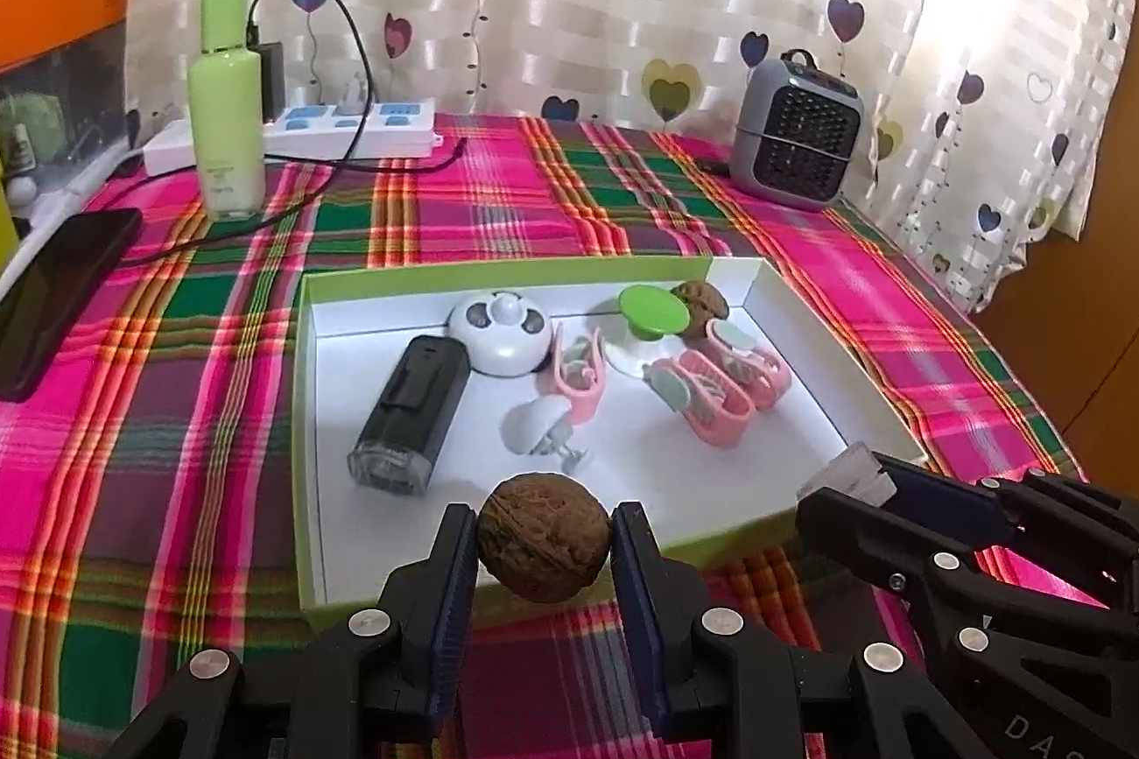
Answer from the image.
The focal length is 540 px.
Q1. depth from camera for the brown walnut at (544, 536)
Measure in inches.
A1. About 4.3 in.

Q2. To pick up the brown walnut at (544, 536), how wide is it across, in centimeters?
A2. About 2.9 cm across.

